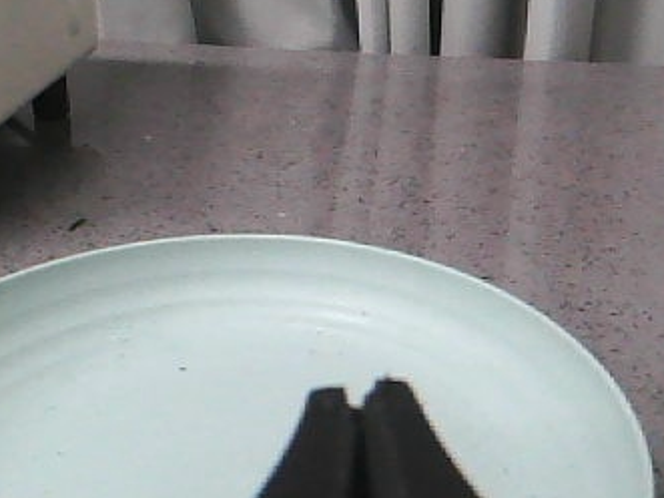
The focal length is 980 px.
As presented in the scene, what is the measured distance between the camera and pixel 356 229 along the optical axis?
400 mm

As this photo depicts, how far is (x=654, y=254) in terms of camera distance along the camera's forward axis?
383 mm

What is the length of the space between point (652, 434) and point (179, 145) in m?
0.285

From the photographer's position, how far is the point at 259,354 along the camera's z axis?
0.303 m

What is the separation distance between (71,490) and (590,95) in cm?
42.1

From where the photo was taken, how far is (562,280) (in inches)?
14.26

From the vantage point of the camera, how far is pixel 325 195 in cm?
43.2

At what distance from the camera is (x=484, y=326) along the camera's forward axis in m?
0.292

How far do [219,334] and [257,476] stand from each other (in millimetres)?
67

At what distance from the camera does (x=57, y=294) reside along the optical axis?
309 millimetres

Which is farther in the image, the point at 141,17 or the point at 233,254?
the point at 141,17

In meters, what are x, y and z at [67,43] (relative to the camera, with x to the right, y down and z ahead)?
(-0.128, -0.100, 0.478)

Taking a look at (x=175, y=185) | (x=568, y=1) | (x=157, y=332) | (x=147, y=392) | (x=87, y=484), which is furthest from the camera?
(x=568, y=1)

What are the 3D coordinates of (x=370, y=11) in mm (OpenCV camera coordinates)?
(25, -159, 649)

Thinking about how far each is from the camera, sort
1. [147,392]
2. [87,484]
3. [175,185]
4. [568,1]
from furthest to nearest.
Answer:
[568,1]
[175,185]
[147,392]
[87,484]

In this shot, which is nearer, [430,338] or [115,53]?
[430,338]

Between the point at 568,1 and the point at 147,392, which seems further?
the point at 568,1

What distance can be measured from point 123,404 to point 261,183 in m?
0.180

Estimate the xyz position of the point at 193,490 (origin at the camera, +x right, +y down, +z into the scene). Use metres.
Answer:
(-0.034, 0.059, 0.249)

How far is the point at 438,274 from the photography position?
0.306 metres

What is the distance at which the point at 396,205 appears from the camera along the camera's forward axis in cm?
42.2

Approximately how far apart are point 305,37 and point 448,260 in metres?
0.357

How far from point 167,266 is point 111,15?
0.383 m
